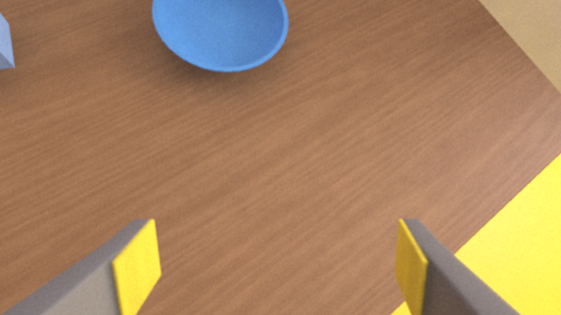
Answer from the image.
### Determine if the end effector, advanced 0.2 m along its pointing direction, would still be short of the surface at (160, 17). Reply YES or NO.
NO

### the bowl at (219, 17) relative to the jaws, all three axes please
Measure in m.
0.05 m left, 0.09 m up, 0.16 m forward

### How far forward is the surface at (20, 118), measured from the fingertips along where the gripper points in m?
0.09 m

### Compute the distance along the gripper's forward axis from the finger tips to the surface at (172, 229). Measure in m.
0.07 m

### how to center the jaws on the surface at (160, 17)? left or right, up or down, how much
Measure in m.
0.08 m left, 0.09 m up

